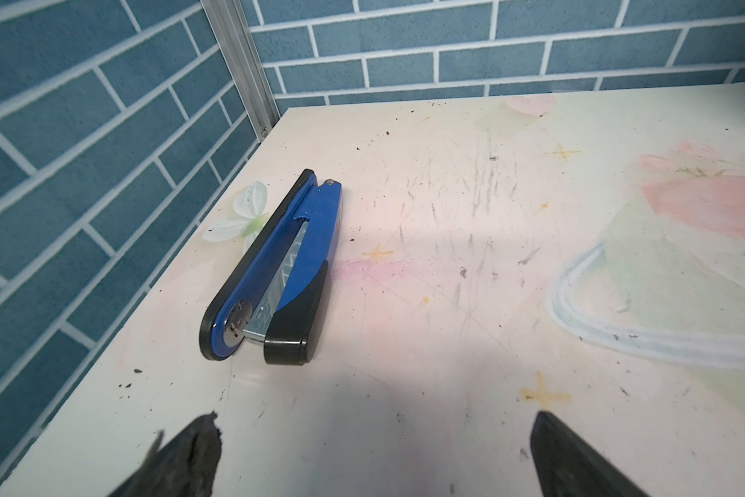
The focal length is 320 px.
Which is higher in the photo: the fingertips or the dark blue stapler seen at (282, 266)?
The dark blue stapler seen at (282, 266)
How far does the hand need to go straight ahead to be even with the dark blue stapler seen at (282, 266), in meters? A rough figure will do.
About 0.14m
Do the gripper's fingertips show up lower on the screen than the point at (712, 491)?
No
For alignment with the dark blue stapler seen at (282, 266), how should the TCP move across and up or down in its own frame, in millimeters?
Left by 66mm, down by 36mm
